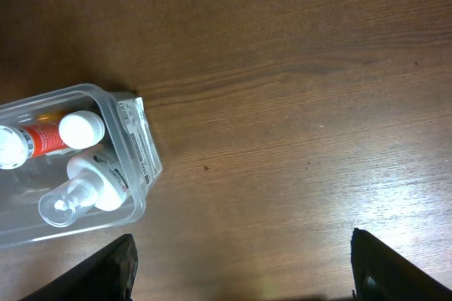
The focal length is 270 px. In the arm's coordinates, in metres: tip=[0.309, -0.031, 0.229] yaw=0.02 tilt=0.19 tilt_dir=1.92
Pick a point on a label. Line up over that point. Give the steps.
Label: at (48, 142)
Going straight down, the gripper lands at: (246, 130)
Offset right in the image ~ -0.162 m
Offset up in the image ~ 0.006 m, ignoring height (the point only appears below the landing spot because of the viewpoint)
Image right, in the arm's axes = (cos(yaw), sin(yaw)) = (cos(0.02), sin(0.02)) = (1.000, 0.020)
Image up, in the arm's axes = (-sin(yaw), cos(yaw)) = (-0.020, 1.000)
Move = offset right * image right + offset up * image up = -0.162 * (1.000, 0.020) + 0.006 * (-0.020, 1.000) = (-0.162, 0.003) m
New position = tip + move = (0.309, -0.031) + (-0.162, 0.003) = (0.147, -0.028) m
Distance to move = sqrt((-0.162)**2 + 0.003**2) = 0.162 m
Lined up before the move (within 0.02 m)? 0.162 >= 0.02, so no
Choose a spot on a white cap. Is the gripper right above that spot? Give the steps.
White cap: at (81, 126)
Going straight down, the gripper lands at: (246, 130)
Offset right in the image ~ -0.132 m
Offset up in the image ~ 0.021 m
Image right, in the arm's axes = (cos(yaw), sin(yaw)) = (cos(0.02), sin(0.02)) = (1.000, 0.020)
Image up, in the arm's axes = (-sin(yaw), cos(yaw)) = (-0.020, 1.000)
Move = offset right * image right + offset up * image up = -0.132 * (1.000, 0.020) + 0.021 * (-0.020, 1.000) = (-0.132, 0.018) m
New position = tip + move = (0.309, -0.031) + (-0.132, 0.018) = (0.177, -0.013) m
Distance to move = sqrt((-0.132)**2 + 0.018**2) = 0.133 m
Lined up (within 0.02 m)? 0.133 >= 0.02, so no
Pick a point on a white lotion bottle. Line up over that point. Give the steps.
White lotion bottle: at (96, 188)
Going straight down, the gripper lands at: (246, 130)
Offset right in the image ~ -0.130 m
Offset up in the image ~ -0.036 m
Image right, in the arm's axes = (cos(yaw), sin(yaw)) = (cos(0.02), sin(0.02)) = (1.000, 0.020)
Image up, in the arm's axes = (-sin(yaw), cos(yaw)) = (-0.020, 1.000)
Move = offset right * image right + offset up * image up = -0.130 * (1.000, 0.020) + (-0.036) * (-0.020, 1.000) = (-0.129, -0.039) m
New position = tip + move = (0.309, -0.031) + (-0.129, -0.039) = (0.180, -0.070) m
Distance to move = sqrt((-0.129)**2 + (-0.039)**2) = 0.135 m
Lined up before the move (within 0.02 m)? 0.135 >= 0.02, so no
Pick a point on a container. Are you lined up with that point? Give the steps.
Container: at (7, 224)
Going straight down, the gripper lands at: (246, 130)
Offset right in the image ~ -0.344 m
Offset up in the image ~ -0.147 m
Image right, in the arm's axes = (cos(yaw), sin(yaw)) = (cos(0.02), sin(0.02)) = (1.000, 0.020)
Image up, in the arm's axes = (-sin(yaw), cos(yaw)) = (-0.020, 1.000)
Move = offset right * image right + offset up * image up = -0.344 * (1.000, 0.020) + (-0.147) * (-0.020, 1.000) = (-0.341, -0.154) m
New position = tip + move = (0.309, -0.031) + (-0.341, -0.154) = (-0.032, -0.185) m
Distance to move = sqrt((-0.341)**2 + (-0.154)**2) = 0.374 m
Lined up (within 0.02 m)? 0.374 >= 0.02, so no
